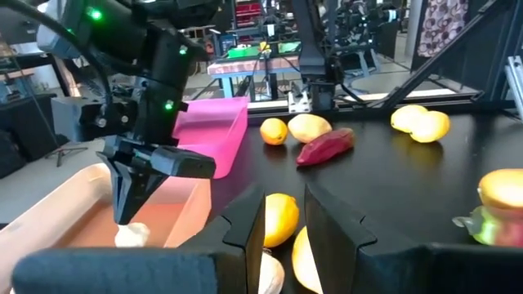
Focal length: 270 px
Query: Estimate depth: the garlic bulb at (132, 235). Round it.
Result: I'd estimate 30 cm.
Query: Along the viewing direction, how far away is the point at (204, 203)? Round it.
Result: Maybe 33 cm.
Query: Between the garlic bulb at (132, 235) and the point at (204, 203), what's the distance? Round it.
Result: My estimate is 9 cm.
